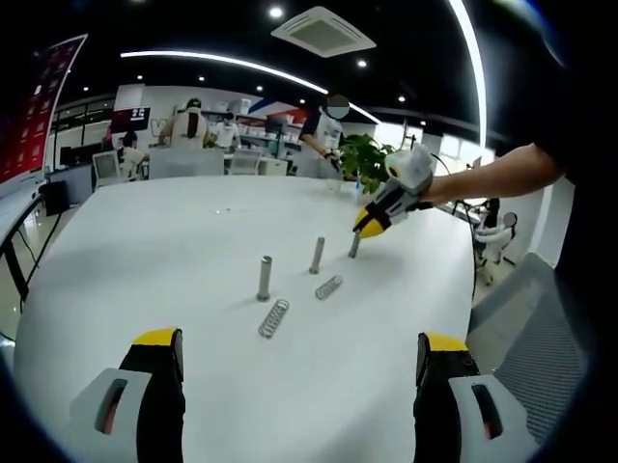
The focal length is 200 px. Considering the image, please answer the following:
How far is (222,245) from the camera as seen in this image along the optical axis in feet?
1.125

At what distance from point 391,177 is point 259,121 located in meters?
5.159

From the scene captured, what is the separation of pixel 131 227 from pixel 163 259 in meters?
0.182

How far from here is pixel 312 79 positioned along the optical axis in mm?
3727

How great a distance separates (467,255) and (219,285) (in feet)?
2.458

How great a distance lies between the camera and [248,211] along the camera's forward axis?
53.4cm

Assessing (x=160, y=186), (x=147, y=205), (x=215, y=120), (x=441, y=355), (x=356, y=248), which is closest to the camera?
(x=441, y=355)

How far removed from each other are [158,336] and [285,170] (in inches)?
137.28

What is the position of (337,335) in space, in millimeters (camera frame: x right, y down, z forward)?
(35, 106, 206)

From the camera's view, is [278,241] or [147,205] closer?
[278,241]

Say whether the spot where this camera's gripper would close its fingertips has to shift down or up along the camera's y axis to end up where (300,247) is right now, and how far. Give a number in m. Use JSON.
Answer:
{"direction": "up", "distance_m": 0.043}

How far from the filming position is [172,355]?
0.066m

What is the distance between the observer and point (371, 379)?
154 millimetres

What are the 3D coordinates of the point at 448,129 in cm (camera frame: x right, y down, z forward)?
(355.6, -273.6, 360.6)

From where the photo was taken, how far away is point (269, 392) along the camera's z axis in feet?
0.433

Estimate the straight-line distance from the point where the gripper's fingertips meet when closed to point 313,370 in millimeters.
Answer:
77

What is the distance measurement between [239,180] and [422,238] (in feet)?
2.828

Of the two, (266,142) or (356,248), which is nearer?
(356,248)

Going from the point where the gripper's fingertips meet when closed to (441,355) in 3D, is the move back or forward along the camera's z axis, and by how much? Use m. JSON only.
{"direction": "back", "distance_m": 0.045}

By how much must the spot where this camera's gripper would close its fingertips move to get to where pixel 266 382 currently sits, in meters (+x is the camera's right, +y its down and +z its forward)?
(-0.037, 0.063, 0.025)

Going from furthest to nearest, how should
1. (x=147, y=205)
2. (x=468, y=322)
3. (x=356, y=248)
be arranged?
(x=147, y=205) > (x=356, y=248) > (x=468, y=322)

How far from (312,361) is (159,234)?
0.356 metres

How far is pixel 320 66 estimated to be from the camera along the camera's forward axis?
313.1 centimetres

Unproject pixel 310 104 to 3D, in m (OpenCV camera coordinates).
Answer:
(0.130, -3.753, 4.791)

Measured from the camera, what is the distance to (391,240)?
0.527 meters

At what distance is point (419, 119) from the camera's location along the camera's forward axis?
12.764 ft
